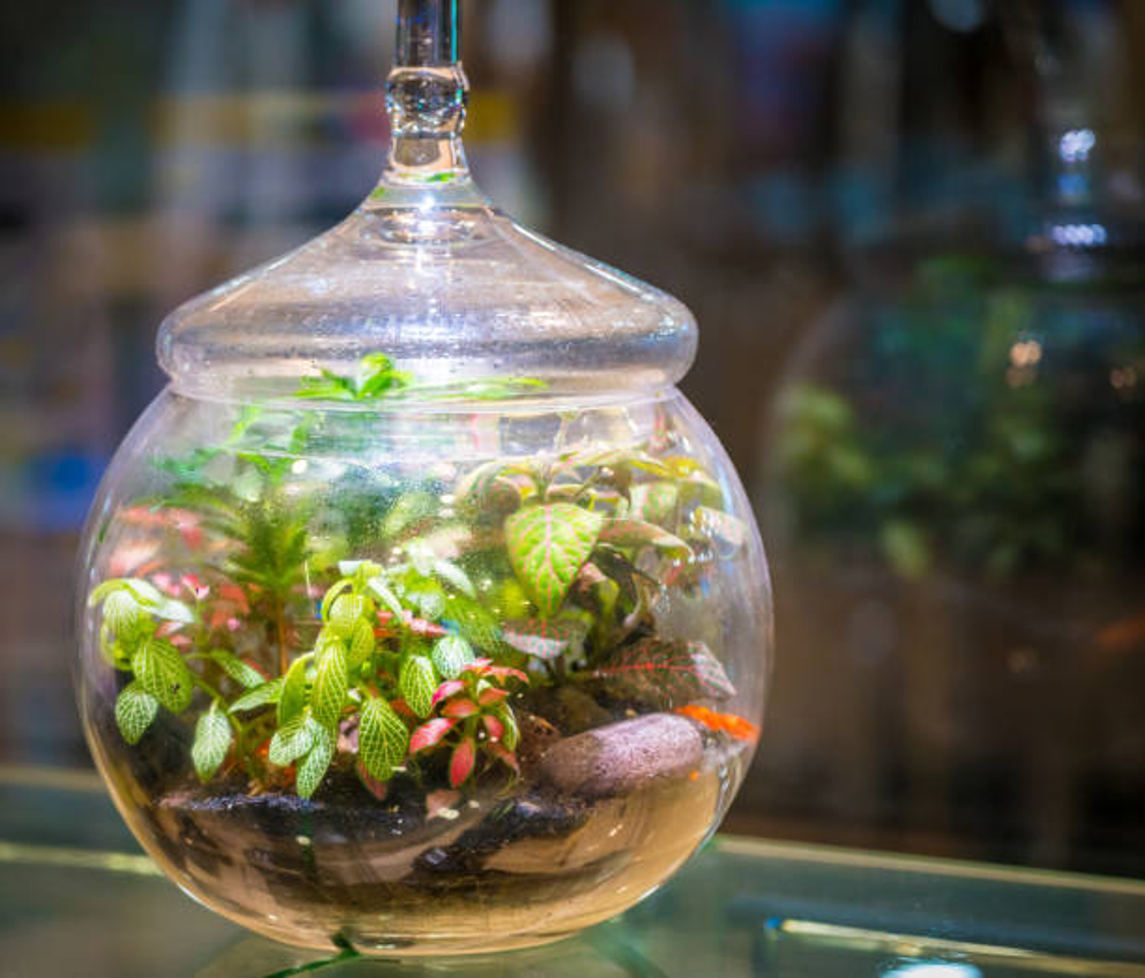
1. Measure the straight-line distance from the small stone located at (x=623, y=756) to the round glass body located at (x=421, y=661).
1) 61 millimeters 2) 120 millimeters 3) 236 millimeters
1
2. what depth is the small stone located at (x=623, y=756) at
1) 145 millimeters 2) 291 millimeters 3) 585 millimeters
3
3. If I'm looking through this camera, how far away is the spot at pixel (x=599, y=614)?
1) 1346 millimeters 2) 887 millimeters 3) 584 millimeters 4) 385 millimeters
3
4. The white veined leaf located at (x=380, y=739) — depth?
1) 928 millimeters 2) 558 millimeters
2
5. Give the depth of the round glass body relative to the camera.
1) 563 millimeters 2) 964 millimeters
1
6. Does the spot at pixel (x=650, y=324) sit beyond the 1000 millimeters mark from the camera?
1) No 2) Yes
1
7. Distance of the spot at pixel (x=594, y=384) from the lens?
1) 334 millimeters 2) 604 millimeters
2
